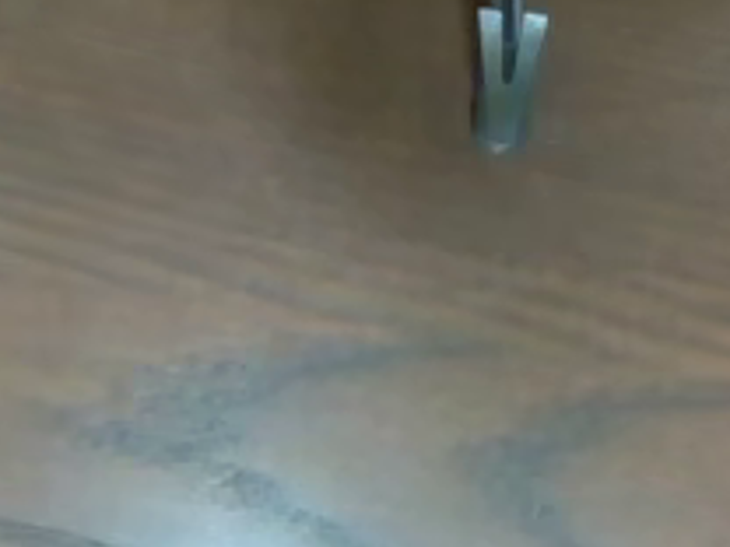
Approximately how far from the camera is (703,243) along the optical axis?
325 millimetres

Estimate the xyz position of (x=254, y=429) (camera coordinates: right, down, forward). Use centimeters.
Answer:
(-3.0, 4.3, 32.6)

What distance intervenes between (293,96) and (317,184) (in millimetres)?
26

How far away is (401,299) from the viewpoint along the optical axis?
0.326m

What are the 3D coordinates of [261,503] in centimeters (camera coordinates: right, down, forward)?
(-2.8, 6.4, 32.6)

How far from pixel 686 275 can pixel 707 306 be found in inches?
0.43

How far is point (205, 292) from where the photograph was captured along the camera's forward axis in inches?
12.88

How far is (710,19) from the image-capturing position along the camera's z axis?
32.6cm

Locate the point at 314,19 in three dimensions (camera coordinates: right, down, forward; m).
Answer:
(-0.014, -0.073, 0.328)

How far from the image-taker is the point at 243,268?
1.073 feet

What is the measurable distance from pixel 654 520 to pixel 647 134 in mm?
111

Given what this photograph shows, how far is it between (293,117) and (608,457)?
0.435ft

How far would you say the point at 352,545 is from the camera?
0.326m

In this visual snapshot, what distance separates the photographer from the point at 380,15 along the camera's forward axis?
327 mm

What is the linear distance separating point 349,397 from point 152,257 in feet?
0.222

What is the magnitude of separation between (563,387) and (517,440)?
2.0 cm

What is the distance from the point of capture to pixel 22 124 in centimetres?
32.8

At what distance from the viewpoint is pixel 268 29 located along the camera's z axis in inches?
12.90
